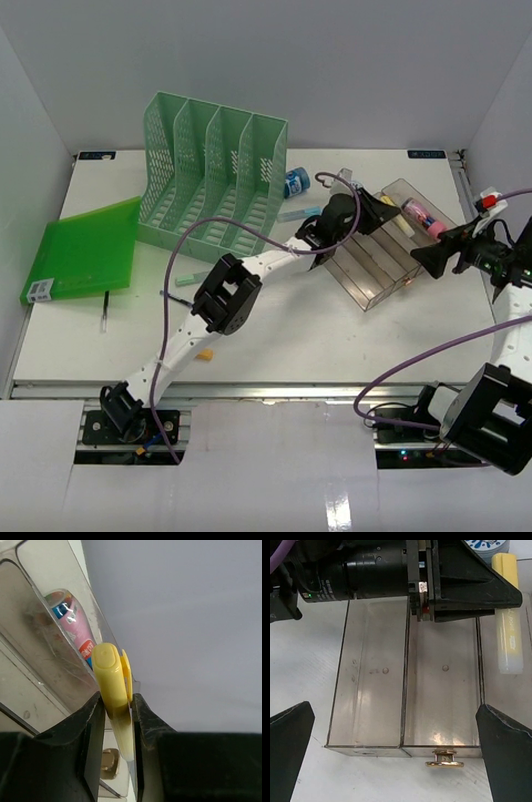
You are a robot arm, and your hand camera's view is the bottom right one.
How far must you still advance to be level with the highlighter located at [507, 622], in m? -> 0.124m or so.
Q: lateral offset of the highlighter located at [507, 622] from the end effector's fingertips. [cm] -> Roughly 9.6cm right.
